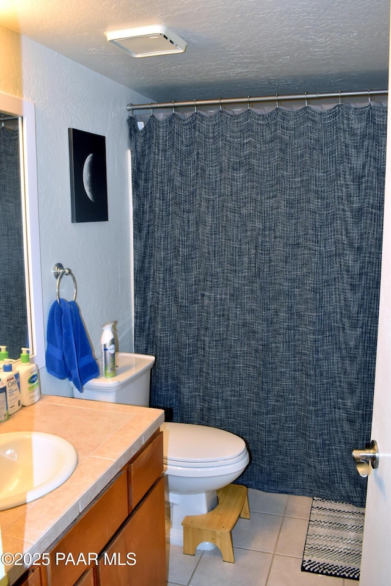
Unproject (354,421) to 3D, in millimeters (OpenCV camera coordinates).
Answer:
(782, 634, 2578)

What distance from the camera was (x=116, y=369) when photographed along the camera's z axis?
234 centimetres

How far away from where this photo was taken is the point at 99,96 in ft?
7.86

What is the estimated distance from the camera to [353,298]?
2.50 m

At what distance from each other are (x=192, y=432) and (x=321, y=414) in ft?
2.26

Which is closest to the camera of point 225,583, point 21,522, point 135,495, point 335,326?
point 21,522

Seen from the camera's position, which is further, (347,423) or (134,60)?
(347,423)

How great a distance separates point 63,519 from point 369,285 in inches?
70.5

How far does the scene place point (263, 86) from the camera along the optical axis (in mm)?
2625

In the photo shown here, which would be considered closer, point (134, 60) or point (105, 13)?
point (105, 13)

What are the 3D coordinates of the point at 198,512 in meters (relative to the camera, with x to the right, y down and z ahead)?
(0.01, 0.98, 2.34)

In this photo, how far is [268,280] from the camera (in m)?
2.59

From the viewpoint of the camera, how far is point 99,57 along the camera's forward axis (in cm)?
213

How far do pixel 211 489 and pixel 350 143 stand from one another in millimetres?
1672

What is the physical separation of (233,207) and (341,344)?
33.7 inches

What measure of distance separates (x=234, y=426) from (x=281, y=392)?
317 mm

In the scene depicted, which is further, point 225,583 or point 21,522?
point 225,583

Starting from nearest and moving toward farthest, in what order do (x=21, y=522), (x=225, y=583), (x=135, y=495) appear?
(x=21, y=522) → (x=135, y=495) → (x=225, y=583)

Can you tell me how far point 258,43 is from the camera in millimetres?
1946

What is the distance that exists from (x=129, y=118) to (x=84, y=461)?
1.85 metres

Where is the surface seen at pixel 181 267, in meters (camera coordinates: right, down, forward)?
(-0.07, -0.13, 2.70)

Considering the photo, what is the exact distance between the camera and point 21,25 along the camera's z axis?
175 centimetres

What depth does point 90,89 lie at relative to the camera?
2.31 metres
